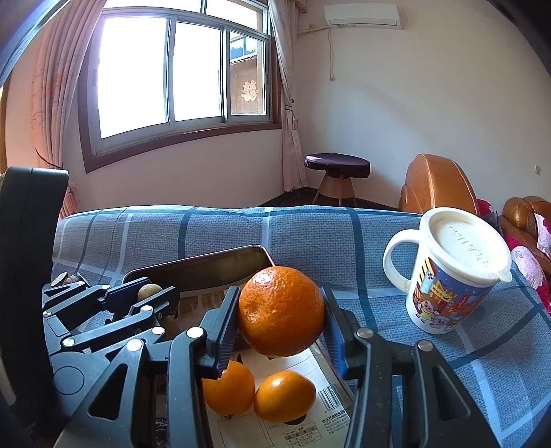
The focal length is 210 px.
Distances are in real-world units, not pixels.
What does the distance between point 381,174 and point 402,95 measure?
90.5 centimetres

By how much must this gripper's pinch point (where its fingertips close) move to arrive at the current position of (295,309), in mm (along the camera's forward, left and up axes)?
(-41, -7, 5)

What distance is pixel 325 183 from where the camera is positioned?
185.8 cm

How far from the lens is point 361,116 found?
5.950ft

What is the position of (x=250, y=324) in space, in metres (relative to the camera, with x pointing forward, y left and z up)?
(0.089, 0.012, -0.039)

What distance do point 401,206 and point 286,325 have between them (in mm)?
1947

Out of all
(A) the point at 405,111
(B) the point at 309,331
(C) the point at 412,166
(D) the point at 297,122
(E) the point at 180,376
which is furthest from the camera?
(D) the point at 297,122

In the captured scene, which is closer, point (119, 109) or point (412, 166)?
point (119, 109)

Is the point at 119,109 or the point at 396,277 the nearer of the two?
the point at 396,277

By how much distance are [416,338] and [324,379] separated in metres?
0.104

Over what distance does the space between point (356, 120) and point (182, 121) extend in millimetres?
1683

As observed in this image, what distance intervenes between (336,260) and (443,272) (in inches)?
4.70

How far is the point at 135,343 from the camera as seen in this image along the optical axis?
6.1cm

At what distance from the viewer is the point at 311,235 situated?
0.232 metres

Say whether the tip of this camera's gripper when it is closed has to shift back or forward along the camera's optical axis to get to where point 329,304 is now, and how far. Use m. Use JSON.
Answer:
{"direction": "back", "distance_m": 0.033}

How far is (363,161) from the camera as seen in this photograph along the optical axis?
1.744m

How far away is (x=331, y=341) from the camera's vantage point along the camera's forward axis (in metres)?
0.082

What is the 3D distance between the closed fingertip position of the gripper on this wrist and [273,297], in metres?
0.039

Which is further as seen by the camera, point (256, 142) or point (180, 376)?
point (256, 142)

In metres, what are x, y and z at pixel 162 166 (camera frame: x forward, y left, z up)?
(1.134, 0.723, 0.442)

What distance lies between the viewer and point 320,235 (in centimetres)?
23.1

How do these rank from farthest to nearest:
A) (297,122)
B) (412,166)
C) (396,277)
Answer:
1. (297,122)
2. (412,166)
3. (396,277)

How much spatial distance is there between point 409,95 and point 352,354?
7.707ft

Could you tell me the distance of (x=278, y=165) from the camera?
2.175 m

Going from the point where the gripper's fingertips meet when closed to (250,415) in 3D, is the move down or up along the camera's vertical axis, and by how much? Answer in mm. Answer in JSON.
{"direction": "down", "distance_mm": 89}

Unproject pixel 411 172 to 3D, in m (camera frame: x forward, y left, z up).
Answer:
(1.380, -1.056, 0.511)

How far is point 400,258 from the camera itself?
21.3 centimetres
